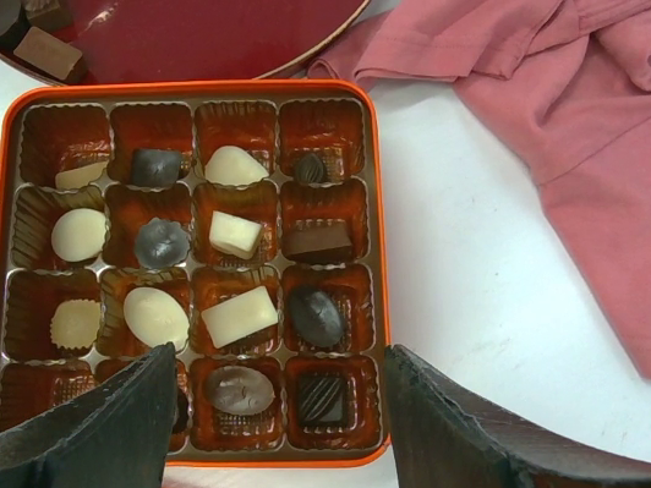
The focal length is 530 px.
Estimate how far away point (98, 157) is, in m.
0.294
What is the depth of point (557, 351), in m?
0.289
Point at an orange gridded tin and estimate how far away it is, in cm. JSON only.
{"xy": [71, 127], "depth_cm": 27.8}
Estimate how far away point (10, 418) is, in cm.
23.9
